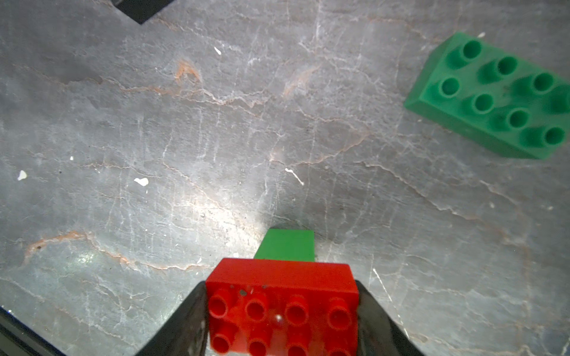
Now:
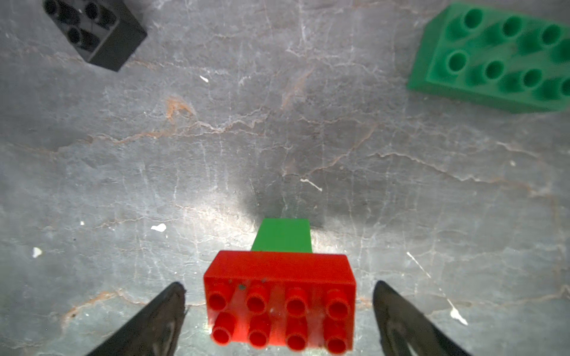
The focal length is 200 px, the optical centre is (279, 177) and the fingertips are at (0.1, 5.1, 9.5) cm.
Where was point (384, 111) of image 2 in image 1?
[378, 123]
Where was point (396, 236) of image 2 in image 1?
[365, 250]
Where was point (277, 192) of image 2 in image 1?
[260, 176]
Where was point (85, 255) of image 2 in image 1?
[66, 190]
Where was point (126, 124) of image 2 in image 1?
[136, 74]
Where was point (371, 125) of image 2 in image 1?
[363, 133]
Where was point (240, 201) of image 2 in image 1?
[223, 175]
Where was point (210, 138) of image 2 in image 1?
[210, 107]
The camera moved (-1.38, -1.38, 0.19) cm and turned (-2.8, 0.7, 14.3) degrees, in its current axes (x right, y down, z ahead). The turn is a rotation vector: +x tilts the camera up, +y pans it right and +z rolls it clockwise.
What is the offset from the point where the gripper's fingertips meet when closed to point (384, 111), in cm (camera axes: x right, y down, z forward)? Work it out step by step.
Same point in image 1: (378, 123)
Lens distortion: small
Corrected for the turn = (378, 123) rotated by (2.8, -0.7, -14.3) degrees = (359, 90)
Shift in x = 359 − 384 = -25 px
Pixels from centre = 359 − 279 = 80 px
Depth = (focal length × move right − pixels from centre × move ahead) / shift = (200 × (-1.38) − 80 × 0.19) / (-25) = (-276 − 15.2) / (-25) = -291.2 / (-25) = 11.6 cm
Right of the camera ≈ 6.2 cm
Down from the camera ≈ -3.6 cm
From the fingertips = (right, down, depth) − fingertips = (6.2, -3.6, 11.6) − (0.1, 5.1, 9.5) = (6.1, -8.7, 2.1) cm
Between the fingers? no
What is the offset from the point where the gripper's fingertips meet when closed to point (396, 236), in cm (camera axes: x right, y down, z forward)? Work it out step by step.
Same point in image 1: (365, 250)
Lens distortion: small
Corrected for the turn = (365, 250) rotated by (2.8, -0.7, -14.3) degrees = (375, 216)
Shift in x = 375 − 396 = -21 px
Pixels from centre = 375 − 279 = 96 px
Depth = (focal length × move right − pixels from centre × move ahead) / shift = (200 × (-1.38) − 96 × 0.19) / (-21) = (-276 − 18.24) / (-21) = -294.24 / (-21) = 14.0 cm
Right of the camera ≈ 8.2 cm
Down from the camera ≈ 3.9 cm
From the fingertips = (right, down, depth) − fingertips = (8.2, 3.9, 14.0) − (0.1, 5.1, 9.5) = (8.1, -1.2, 4.5) cm
Between the fingers? no
